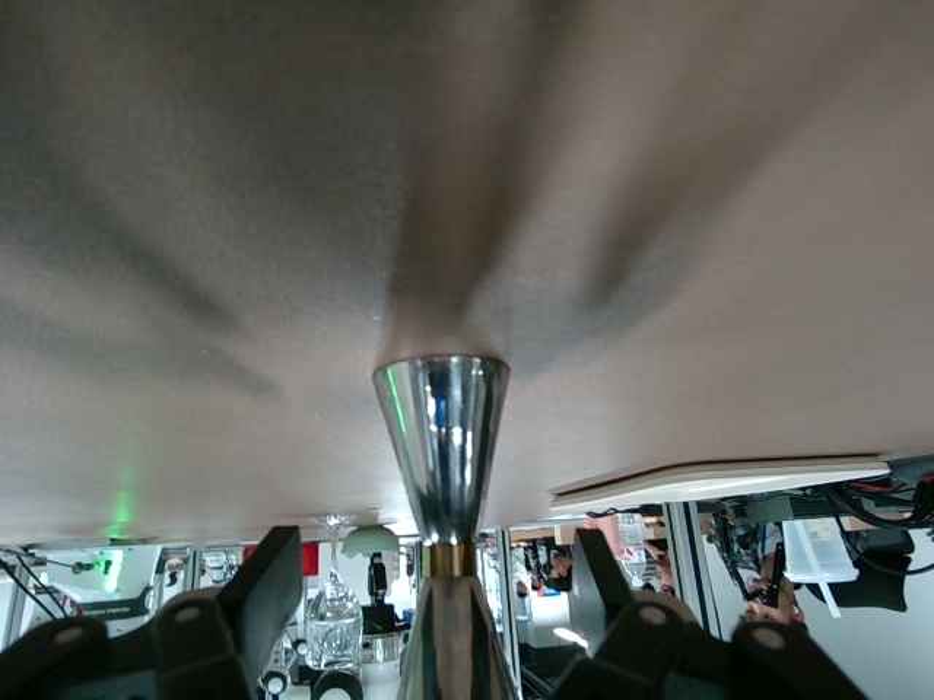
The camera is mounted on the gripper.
Seen from the wrist camera, the silver metal jigger is offset from the fingertips by 2 millimeters to the right.
Looking through the camera, the silver metal jigger is about 152 millimeters away.
